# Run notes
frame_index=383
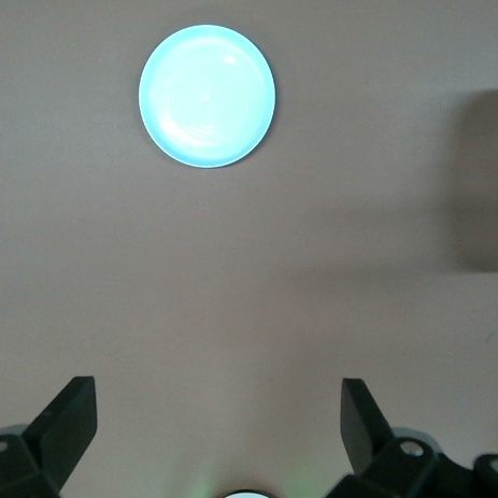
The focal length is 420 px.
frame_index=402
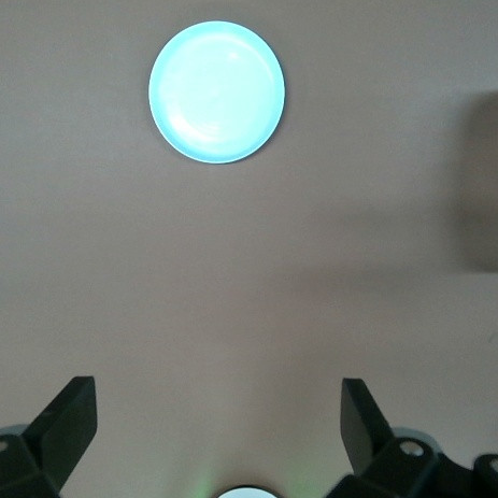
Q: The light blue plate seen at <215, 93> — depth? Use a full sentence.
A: The distance between the lens and the light blue plate seen at <215, 93> is 57.3 centimetres.
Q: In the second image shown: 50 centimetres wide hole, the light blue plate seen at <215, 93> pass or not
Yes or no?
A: yes
